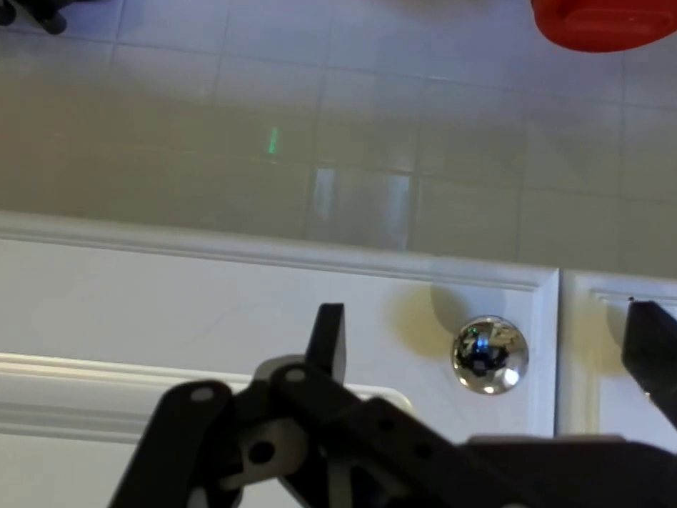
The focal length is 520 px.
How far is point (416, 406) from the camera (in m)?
0.224
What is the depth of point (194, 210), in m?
0.555
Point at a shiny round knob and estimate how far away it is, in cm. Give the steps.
Pixel: (488, 346)
Opposite edges: (490, 316), (490, 394)
Size in pixels = 394 - 316 = 78 px
Actual size ~ 3.2 cm
Depth = focal length * actual size / size in pixels = 520 * 3.2 / 78 = 21.3 cm
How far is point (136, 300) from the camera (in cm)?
22.6
